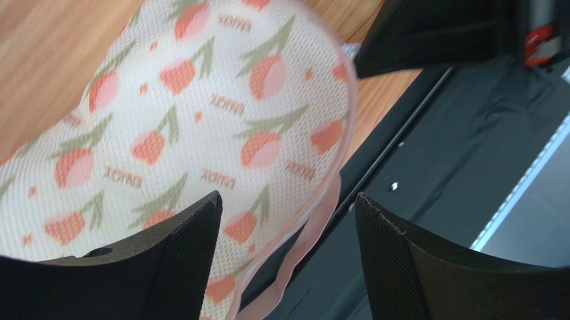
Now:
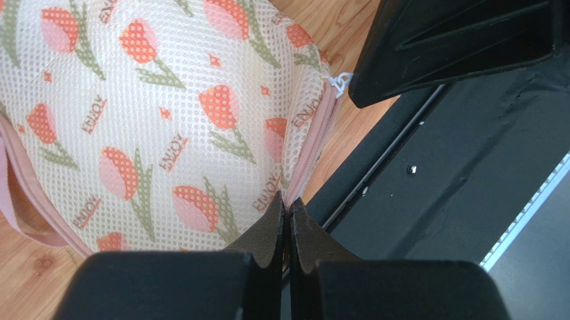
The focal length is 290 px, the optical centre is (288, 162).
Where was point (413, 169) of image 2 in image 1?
[394, 185]
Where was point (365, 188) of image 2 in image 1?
[351, 204]
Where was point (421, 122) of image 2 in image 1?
[401, 143]
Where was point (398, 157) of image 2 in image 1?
[380, 175]
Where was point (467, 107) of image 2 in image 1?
[441, 129]
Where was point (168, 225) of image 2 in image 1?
hidden
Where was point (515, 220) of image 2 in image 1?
[484, 228]
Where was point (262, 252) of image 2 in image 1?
on the gripper
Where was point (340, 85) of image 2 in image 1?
moved
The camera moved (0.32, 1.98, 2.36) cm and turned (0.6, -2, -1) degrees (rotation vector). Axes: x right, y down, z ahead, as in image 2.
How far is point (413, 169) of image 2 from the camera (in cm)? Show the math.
Match in image 1: (394, 185)
Lens distortion: small
Corrected for the turn = (394, 185) rotated by (-0.6, 2, 1) degrees = (405, 190)
Shift in y = 190 - 169 = 21 px
Pixels from centre = 190 - 162 = 28 px
Depth = (focal length * move down - pixels from centre * move ahead) / shift = (290 * 1.98 - 28 * 2.36) / 21 = (574.2 - 66.08) / 21 = 508.12 / 21 = 24.2 cm
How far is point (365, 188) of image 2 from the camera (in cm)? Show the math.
Match in image 1: (351, 204)
Lens distortion: small
Corrected for the turn = (351, 204) rotated by (-0.6, 2, 1) degrees = (361, 209)
Shift in y = 209 - 188 = 21 px
Pixels from centre = 209 - 162 = 47 px
Depth = (focal length * move down - pixels from centre * move ahead) / shift = (290 * 1.98 - 47 * 2.36) / 21 = (574.2 - 110.92) / 21 = 463.28 / 21 = 22.1 cm
